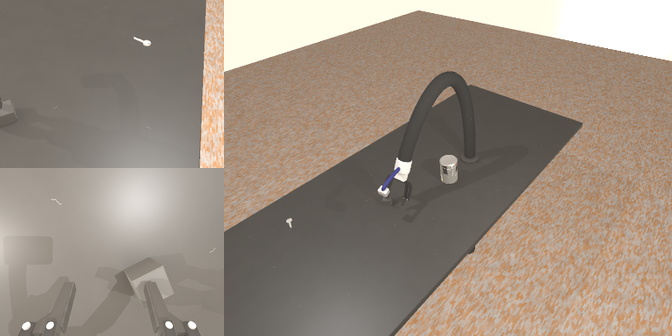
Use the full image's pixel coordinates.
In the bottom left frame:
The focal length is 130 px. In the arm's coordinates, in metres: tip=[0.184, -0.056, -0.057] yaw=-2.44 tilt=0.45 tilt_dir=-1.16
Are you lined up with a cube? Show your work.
Cube: at (147, 274)
Spot straight below the gripper: (106, 273)
Error right in the picture ≈ 0.035 m
Error up in the picture ≈ 0.009 m
Picture right, in the arm's axes = (cos(yaw), sin(yaw)) = (cos(-2.44), sin(-2.44)) = (-0.764, -0.645)
Picture up, in the arm's axes = (-sin(yaw), cos(yaw)) = (0.645, -0.764)
Move = error right × picture right + error up × picture up = 0.035 × (-0.764, -0.645) + 0.009 × (0.645, -0.764) = (-0.021, -0.029) m
Goal = tip + move = (0.184, -0.056) + (-0.021, -0.029) = (0.163, -0.085) m
Distance to move = √((-0.021)² + (-0.029)²) = 0.036 m
Lined up (within 0.02 m)? 0.036 ≥ 0.02, so no
